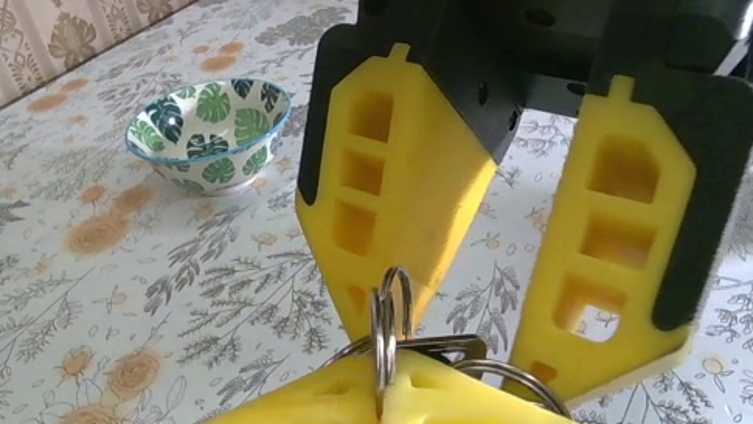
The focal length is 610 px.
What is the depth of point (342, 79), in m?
0.127
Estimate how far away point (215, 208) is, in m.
0.446
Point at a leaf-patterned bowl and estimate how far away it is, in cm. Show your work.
Pixel: (207, 137)
Opposite edges: (126, 135), (278, 135)
Size in pixels = 278 - 126 = 152 px
Real size ~ 11.5 cm
Depth = focal length * real size / size in pixels = 610 * 11.5 / 152 = 46.2 cm
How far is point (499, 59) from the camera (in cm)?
14.8
